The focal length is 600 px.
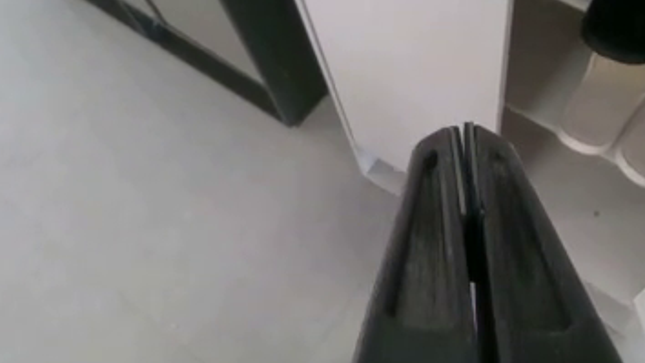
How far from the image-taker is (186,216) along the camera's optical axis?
4.151 ft

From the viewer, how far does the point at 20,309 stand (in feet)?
4.266

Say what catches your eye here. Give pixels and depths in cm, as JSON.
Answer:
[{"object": "floor", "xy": [79, 216], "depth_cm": 133.9}]

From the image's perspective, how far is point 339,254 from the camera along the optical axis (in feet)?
3.747

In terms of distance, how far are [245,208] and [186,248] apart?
0.138m

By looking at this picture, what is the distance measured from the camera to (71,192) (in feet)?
4.482

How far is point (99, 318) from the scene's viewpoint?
1243 millimetres

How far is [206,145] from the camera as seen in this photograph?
51.64 inches

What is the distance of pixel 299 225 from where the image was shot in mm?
1187

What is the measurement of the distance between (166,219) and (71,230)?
0.683 ft

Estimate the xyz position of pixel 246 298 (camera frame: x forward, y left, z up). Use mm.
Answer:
(1167, 138, -220)

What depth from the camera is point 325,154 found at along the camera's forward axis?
4.015ft

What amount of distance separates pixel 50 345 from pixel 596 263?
1.032 metres

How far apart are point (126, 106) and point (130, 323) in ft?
1.577

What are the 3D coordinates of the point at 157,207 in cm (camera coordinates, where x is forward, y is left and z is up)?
(129.3, 33.0, -5.1)
